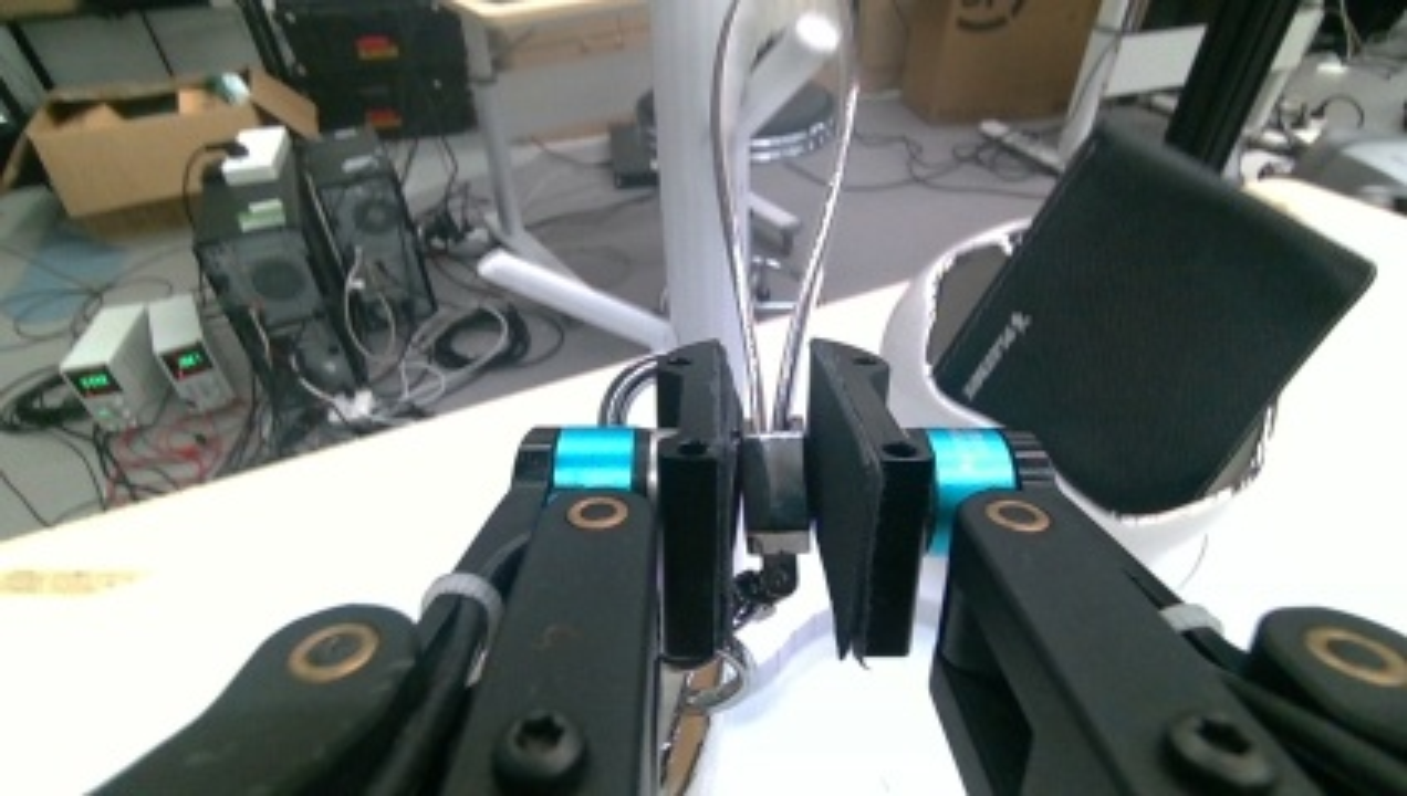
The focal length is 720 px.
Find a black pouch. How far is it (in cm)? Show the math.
Pixel: (1163, 313)
Edge pixels: (1023, 239), (1267, 406)
Size in the image = √((1267 - 1023)² + (406 - 239)²) = 296 px
Real size ≈ 9.5 cm
Distance from the camera = focal length × real size / size in the image = 720 × 9.5 / 296 = 23.1 cm
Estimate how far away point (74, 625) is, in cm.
28.5
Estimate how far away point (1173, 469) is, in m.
0.241
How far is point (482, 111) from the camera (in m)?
1.576
